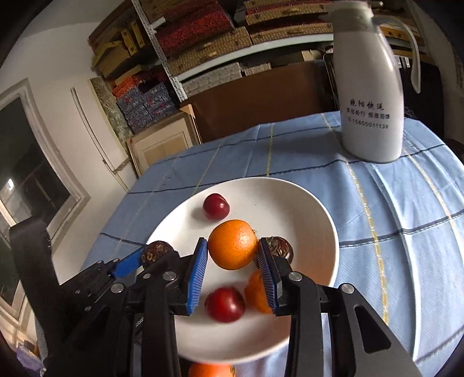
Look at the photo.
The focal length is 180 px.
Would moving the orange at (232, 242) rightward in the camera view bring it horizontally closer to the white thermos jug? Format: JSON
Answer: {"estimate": "yes"}
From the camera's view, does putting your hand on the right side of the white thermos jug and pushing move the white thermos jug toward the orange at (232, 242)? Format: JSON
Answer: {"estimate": "yes"}
